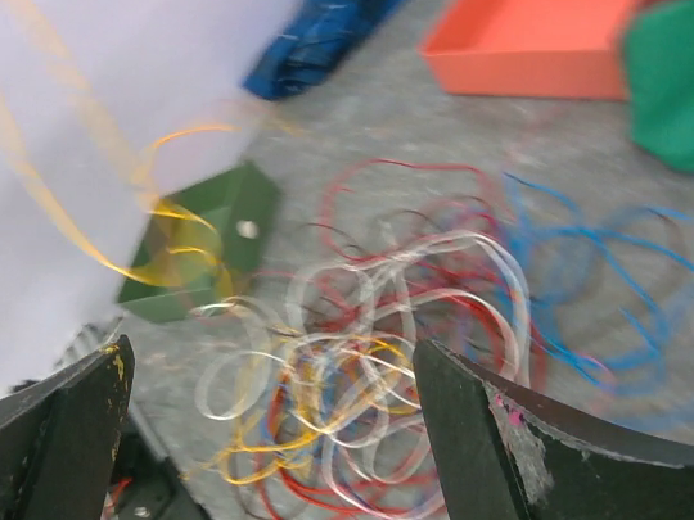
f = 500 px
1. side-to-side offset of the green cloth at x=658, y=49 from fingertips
Roughly 25.6 cm to the right.
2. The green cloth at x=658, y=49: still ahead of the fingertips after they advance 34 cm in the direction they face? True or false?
false
